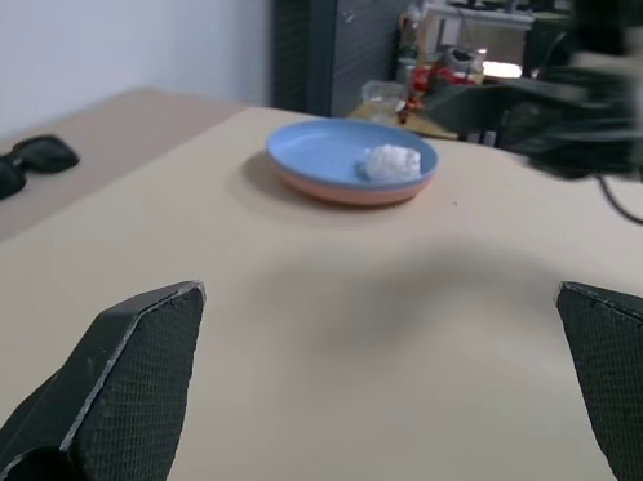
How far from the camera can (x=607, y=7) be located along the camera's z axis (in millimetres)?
250

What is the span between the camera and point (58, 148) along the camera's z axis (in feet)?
1.750

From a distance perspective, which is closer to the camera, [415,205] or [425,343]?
[425,343]

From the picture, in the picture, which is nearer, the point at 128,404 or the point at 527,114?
the point at 128,404

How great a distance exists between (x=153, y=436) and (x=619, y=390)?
7.3 centimetres

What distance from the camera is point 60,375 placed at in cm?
6.6

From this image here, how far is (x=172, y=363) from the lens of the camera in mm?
85

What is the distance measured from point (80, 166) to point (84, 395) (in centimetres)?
53.6

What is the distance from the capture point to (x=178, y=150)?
0.596 metres

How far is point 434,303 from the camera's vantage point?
379 millimetres

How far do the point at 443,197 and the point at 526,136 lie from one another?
0.841ft

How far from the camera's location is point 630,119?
0.901ft

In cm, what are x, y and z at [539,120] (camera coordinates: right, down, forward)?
(12.2, -6.8, 28.4)

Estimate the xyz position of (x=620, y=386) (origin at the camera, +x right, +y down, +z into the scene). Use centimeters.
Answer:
(4.8, 2.3, 7.9)

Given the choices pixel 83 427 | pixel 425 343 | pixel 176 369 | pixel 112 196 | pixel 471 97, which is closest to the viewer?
pixel 83 427

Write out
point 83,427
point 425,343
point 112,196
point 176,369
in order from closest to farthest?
1. point 83,427
2. point 176,369
3. point 425,343
4. point 112,196

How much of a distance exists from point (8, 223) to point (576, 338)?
46.5 cm

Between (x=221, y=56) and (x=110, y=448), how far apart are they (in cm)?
101.9

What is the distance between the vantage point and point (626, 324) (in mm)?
77

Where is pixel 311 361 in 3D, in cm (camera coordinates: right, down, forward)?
(-0.6, 7.7, 32.0)

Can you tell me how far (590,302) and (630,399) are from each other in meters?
0.018

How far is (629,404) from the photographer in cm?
7.7

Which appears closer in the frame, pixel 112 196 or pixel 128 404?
pixel 128 404
